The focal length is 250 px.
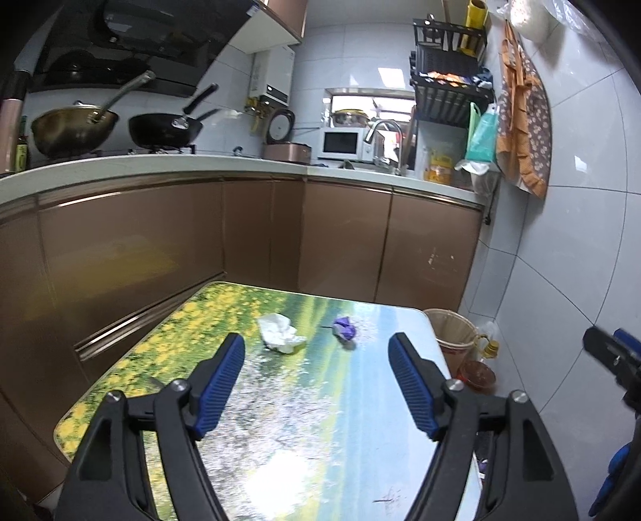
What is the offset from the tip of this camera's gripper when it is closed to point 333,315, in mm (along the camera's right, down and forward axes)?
(35, 69, 424)

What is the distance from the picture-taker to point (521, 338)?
60.5 cm

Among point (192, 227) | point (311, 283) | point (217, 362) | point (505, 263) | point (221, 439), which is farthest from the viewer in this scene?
point (311, 283)

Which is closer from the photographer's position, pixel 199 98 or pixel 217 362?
pixel 217 362

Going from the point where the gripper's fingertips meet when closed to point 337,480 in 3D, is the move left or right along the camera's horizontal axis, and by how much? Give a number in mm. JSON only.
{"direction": "right", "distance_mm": 23}

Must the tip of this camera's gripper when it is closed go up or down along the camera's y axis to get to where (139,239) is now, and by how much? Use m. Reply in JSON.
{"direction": "up", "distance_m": 0.107}

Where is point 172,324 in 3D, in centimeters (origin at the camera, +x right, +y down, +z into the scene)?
(-30.9, 11.6, 45.1)

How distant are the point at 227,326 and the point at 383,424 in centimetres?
35.0

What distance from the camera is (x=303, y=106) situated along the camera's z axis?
1.593m

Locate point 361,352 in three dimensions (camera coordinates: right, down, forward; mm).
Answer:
(81, 153, 438)

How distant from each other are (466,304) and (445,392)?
1.143 m

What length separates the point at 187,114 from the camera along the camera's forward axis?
2.014 feet

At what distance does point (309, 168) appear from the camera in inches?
46.62

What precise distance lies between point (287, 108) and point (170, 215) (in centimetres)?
145.4

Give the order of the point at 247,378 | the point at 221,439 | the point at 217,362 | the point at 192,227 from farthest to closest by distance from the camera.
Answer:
the point at 192,227, the point at 247,378, the point at 221,439, the point at 217,362

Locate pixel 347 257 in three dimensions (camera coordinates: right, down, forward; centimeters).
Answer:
(15.4, -6.2, 126.8)

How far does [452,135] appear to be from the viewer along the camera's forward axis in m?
1.285

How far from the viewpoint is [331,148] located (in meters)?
1.619

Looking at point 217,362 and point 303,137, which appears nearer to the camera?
point 217,362

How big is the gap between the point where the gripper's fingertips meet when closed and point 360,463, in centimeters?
22.8

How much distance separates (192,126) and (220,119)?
2.173 ft

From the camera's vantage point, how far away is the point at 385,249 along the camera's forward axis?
1.179 metres

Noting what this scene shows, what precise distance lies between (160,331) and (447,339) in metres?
1.069

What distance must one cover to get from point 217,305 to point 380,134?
155.2 centimetres

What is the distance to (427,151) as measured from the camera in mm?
1369

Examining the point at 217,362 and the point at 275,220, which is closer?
the point at 217,362

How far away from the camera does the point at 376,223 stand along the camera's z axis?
1155 millimetres
